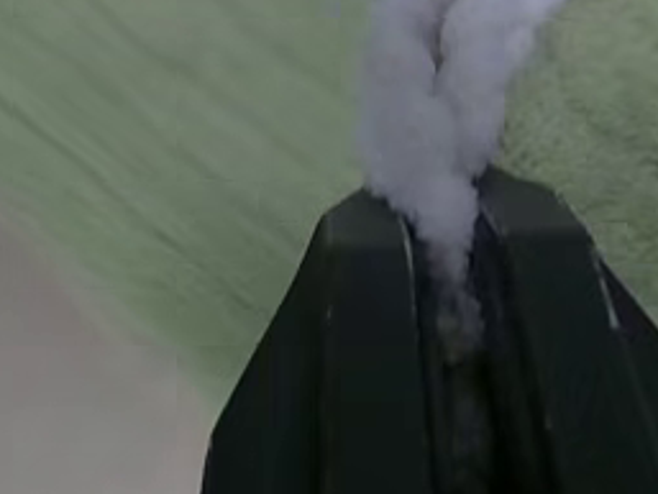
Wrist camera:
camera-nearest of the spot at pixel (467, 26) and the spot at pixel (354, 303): the spot at pixel (354, 303)
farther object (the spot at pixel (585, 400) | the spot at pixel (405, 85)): the spot at pixel (405, 85)
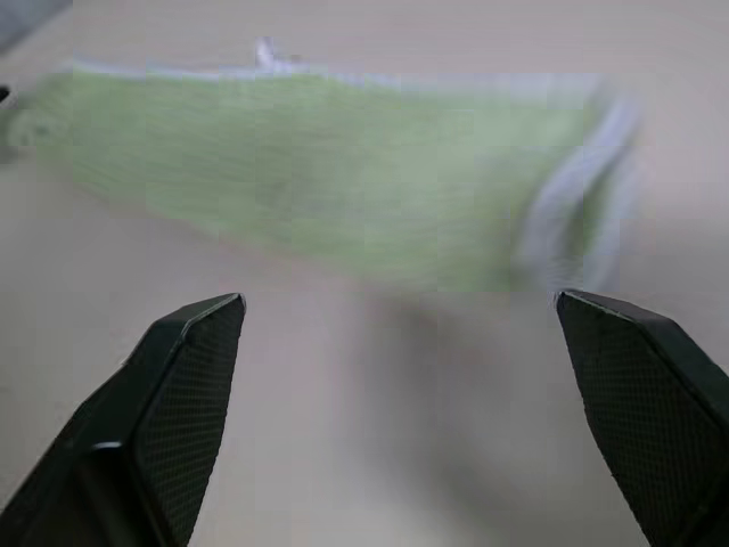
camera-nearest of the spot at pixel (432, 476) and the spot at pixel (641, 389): the spot at pixel (641, 389)
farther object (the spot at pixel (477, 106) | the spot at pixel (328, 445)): the spot at pixel (477, 106)
